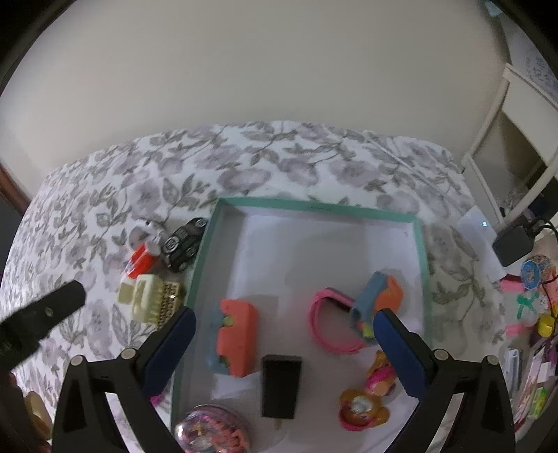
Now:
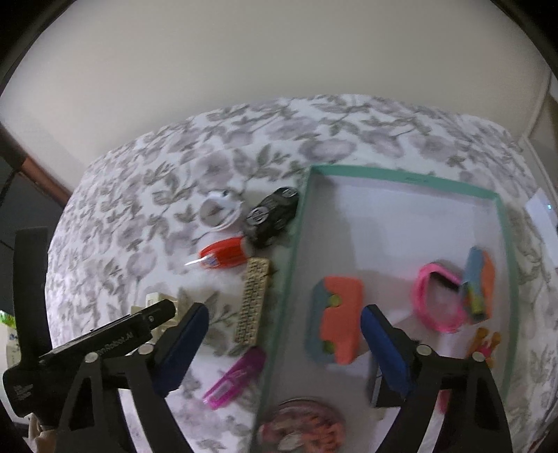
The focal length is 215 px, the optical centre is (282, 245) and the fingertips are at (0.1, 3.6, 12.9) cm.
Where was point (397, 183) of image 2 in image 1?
[302, 211]
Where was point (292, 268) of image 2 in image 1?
[195, 292]
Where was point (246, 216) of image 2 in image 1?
[163, 243]
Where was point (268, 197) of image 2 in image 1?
[181, 227]
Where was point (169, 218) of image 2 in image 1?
[107, 240]
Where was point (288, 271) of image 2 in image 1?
[190, 295]
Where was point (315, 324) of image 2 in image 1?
[213, 341]
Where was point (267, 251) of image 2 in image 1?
[180, 275]
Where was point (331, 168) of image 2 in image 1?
[238, 200]
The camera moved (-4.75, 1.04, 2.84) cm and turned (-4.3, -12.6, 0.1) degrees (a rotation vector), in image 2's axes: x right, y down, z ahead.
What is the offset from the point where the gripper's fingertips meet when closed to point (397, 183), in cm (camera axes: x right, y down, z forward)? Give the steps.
Same point in image 1: (302, 211)
Lens distortion: too large to triangulate
Depth by eye ≈ 19.5 cm
Right of the camera ≈ 12.0 cm
Down from the camera ≈ -6.5 cm
From the fingertips = (right, down, depth) - fingertips = (12.0, -6.5, 19.5) - (0.1, 3.6, 12.9) = (11.9, -10.1, 6.6) cm
Between the fingers? no
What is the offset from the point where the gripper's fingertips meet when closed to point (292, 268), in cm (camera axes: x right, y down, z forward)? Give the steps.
Same point in image 1: (195, 292)
Lens distortion: too large to triangulate
Depth by eye ≈ 17.7 cm
Right of the camera = (x - centre x) * depth / focal length = (292 - 282) * 17.7 / 215 = 0.8 cm
Down from the camera = (y - centre y) * depth / focal length = (268 - 245) * 17.7 / 215 = 1.9 cm
From the fingertips = (right, down, depth) - fingertips = (0.8, 1.9, 17.7) - (0.1, 3.6, 12.9) = (0.7, -1.7, 4.8) cm
Between the fingers? no
